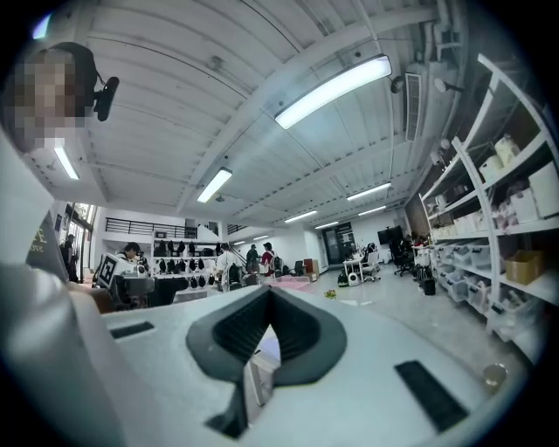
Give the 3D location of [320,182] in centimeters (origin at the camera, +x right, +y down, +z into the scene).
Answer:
(135.6, -111.8, 336.6)

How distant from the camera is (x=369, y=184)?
358.3 cm

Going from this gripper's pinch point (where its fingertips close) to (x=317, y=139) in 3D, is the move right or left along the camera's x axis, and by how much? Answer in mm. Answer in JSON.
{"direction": "right", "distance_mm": 795}

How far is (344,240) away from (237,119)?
286.98 inches

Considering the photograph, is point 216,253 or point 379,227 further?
point 379,227

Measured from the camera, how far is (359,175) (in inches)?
120.37

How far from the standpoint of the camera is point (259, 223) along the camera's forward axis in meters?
5.795

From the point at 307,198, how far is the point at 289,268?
3973mm

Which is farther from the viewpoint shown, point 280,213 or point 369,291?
point 280,213

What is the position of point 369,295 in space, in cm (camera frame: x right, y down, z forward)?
(253.8, 185.0, 271.6)

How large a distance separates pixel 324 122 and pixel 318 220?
5483 mm

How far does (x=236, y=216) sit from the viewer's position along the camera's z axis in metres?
4.961

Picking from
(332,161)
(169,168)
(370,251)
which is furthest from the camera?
(370,251)

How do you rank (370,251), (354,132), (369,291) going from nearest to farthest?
(354,132)
(369,291)
(370,251)

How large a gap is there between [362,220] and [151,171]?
8.464 metres

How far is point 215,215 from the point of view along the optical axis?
4.519 metres

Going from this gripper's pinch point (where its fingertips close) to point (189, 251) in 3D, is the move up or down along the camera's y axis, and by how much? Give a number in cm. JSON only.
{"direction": "down", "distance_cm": 68.5}

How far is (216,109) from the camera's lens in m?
1.276

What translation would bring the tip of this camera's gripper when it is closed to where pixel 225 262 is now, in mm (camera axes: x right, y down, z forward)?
(-958, 768, 2594)

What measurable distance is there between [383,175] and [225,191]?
14.943 feet

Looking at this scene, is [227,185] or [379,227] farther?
[379,227]

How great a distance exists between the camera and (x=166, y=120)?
1.192 m

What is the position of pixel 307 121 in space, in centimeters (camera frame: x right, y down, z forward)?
(53.8, -149.0, 160.6)

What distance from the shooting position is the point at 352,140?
1952 millimetres

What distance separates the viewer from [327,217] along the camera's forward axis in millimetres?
6448

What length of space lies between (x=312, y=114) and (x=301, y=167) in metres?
1.228

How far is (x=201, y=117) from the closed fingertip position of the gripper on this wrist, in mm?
2097
